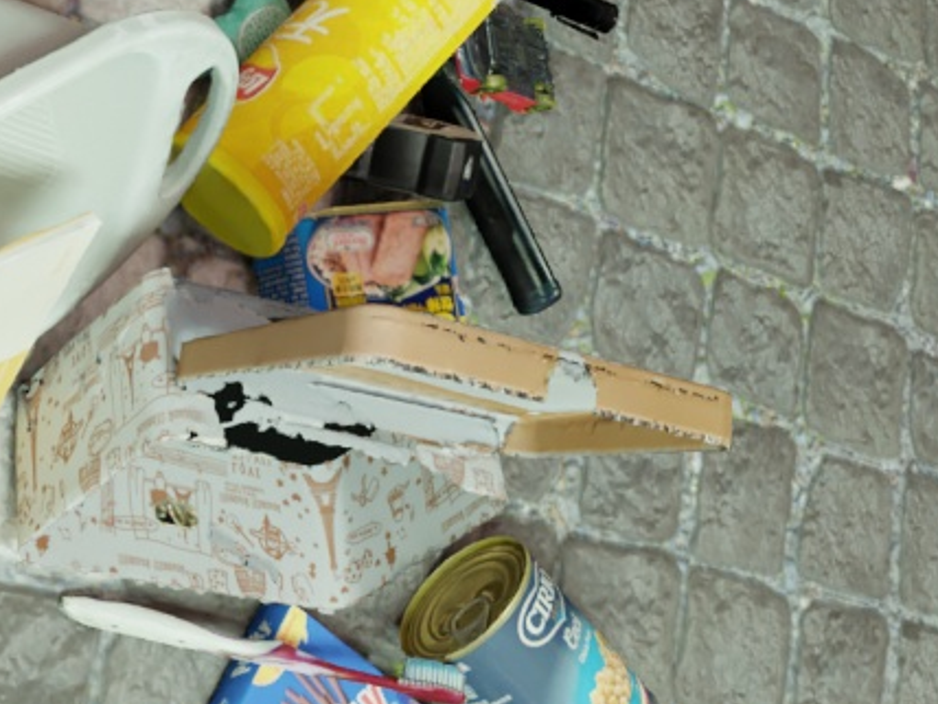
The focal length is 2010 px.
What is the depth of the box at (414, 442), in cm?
79.9
